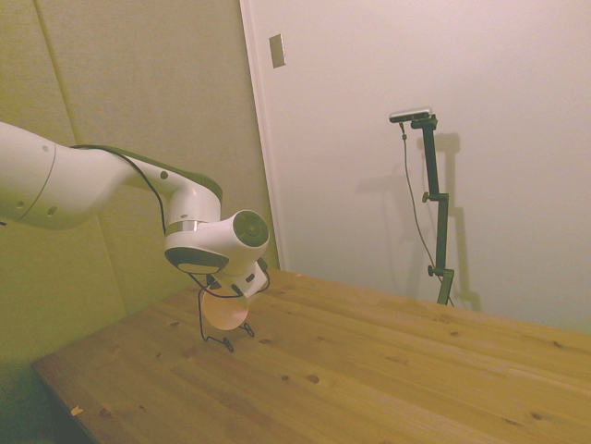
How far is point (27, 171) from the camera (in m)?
0.40
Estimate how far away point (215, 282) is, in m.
0.83
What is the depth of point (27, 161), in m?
0.40
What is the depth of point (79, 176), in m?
0.45
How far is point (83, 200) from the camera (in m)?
0.46
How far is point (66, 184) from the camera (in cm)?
43.6
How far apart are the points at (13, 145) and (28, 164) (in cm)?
2.3
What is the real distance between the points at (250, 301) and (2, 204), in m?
0.46
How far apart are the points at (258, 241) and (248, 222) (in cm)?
3.7
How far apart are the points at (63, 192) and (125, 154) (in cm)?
13.2
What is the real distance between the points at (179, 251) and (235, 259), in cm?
9.6
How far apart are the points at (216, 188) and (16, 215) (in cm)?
31.1
